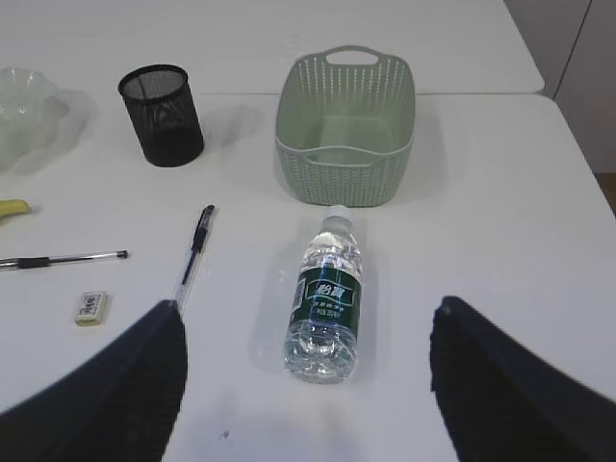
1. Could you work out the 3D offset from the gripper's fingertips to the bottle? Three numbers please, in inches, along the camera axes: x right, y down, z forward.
(0.4, 2.8, 10.1)
